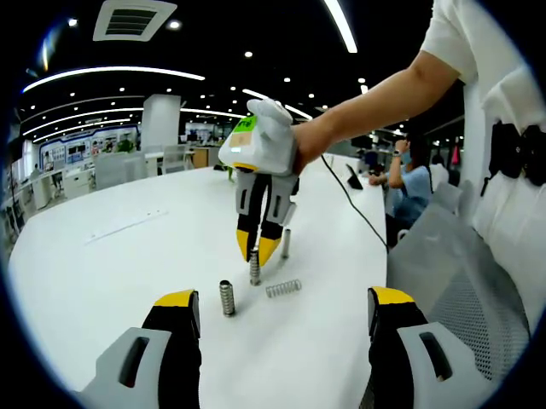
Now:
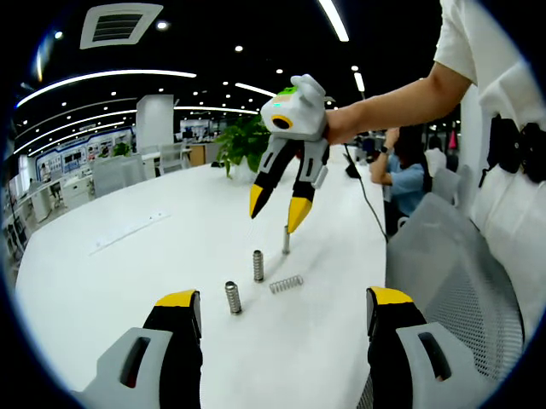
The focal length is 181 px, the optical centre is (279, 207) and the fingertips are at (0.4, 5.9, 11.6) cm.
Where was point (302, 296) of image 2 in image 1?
[299, 301]
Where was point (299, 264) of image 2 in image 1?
[297, 269]
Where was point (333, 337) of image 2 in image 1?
[330, 343]
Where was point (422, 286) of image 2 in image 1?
[424, 295]
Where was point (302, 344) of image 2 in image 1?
[299, 347]
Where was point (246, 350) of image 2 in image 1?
[239, 353]
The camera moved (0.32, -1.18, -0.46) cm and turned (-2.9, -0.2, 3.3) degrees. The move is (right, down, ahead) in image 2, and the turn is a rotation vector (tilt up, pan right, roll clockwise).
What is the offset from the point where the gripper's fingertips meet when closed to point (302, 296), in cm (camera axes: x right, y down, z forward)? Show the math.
In image 1: (299, 301)
Lens distortion: small
Corrected for the turn = (299, 301) rotated by (2.9, 0.2, -3.3) degrees = (304, 288)
Parallax in y = 288 - 296 = -8 px, too small to triangulate
Depth by eye ≈ 24.7 cm
Right of the camera ≈ 3.4 cm
Down from the camera ≈ 13.5 cm
From the fingertips = (right, down, depth) - fingertips = (3.4, 13.5, 24.7) - (0.4, 5.9, 11.6) = (3.0, 7.6, 13.1) cm
Between the fingers? no
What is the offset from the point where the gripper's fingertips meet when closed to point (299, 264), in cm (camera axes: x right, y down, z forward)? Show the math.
In image 1: (297, 269)
Lens distortion: small
Corrected for the turn = (297, 269) rotated by (2.9, 0.2, -3.3) degrees = (301, 258)
Parallax in y = 258 - 264 = -6 px, too small to triangulate
Depth by eye ≈ 31.9 cm
Right of the camera ≈ 3.5 cm
Down from the camera ≈ 10.4 cm
From the fingertips = (right, down, depth) - fingertips = (3.5, 10.4, 31.9) - (0.4, 5.9, 11.6) = (3.1, 4.5, 20.3) cm
Between the fingers? no
